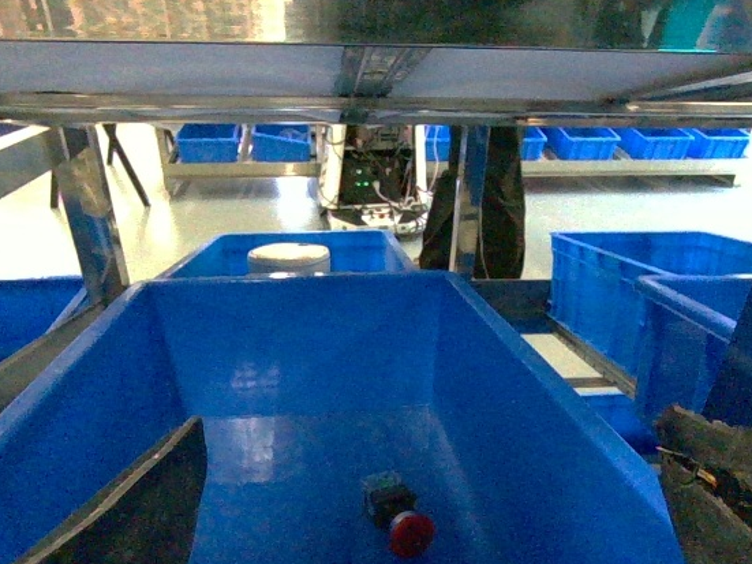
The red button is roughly 3.5 cm across.
